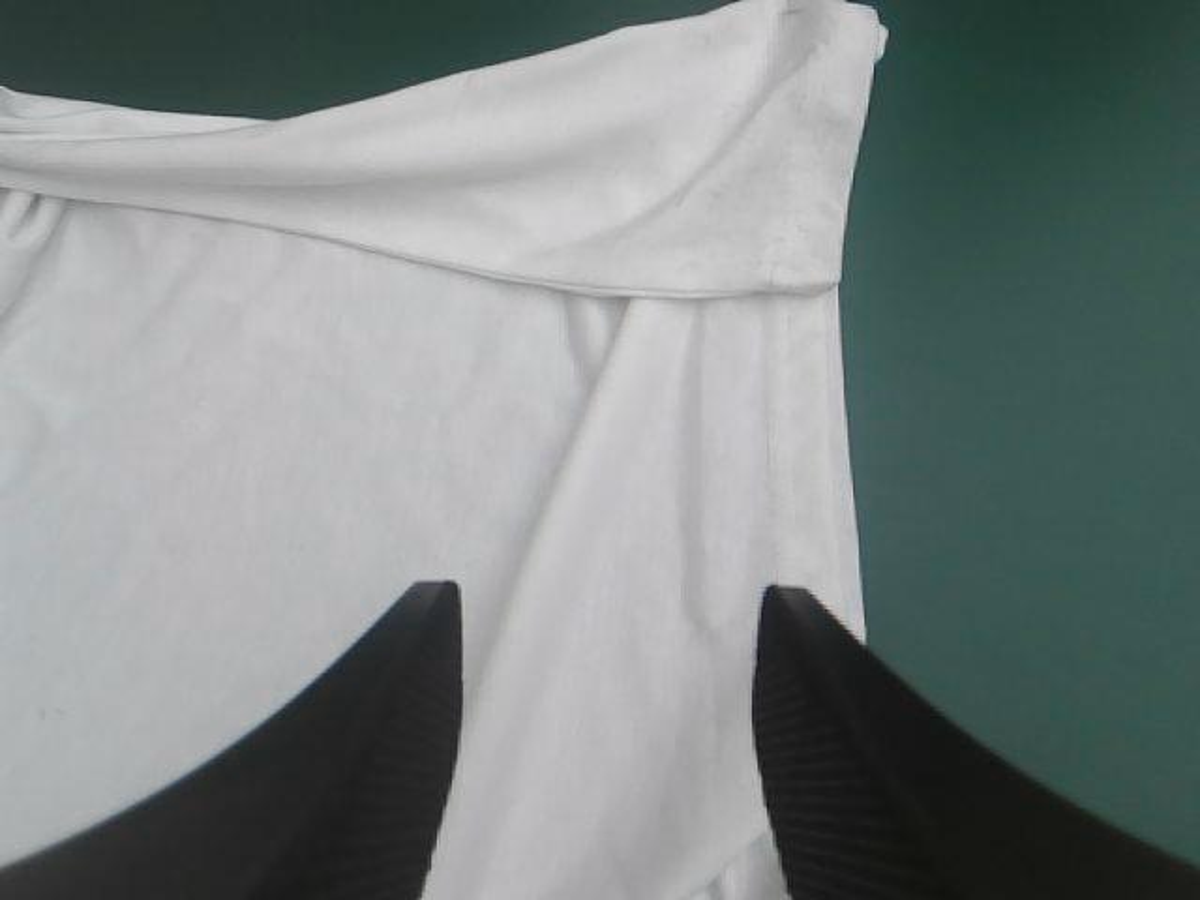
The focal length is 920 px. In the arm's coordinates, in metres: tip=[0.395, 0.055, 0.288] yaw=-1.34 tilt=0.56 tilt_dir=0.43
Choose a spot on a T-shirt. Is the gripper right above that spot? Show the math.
T-shirt: pixel (490, 329)
Where the gripper would land: (668, 607)
Offset right in the image ≈ -0.068 m
Offset up in the image ≈ 0.101 m
Image right, in the arm's axes = (cos(yaw), sin(yaw)) = (cos(-1.34), sin(-1.34)) = (0.229, -0.973)
Image up, in the arm's axes = (-sin(yaw), cos(yaw)) = (0.973, 0.229)
Move = offset right × image right + offset up × image up = -0.068 × (0.229, -0.973) + 0.101 × (0.973, 0.229) = (0.083, 0.089) m
Target = tip + move = (0.395, 0.055) + (0.083, 0.089) = (0.478, 0.144) m
Length of the move = √(0.083² + 0.089²) = 0.122 m
Lined up (within 0.02 m)? 0.122 ≥ 0.02, so no
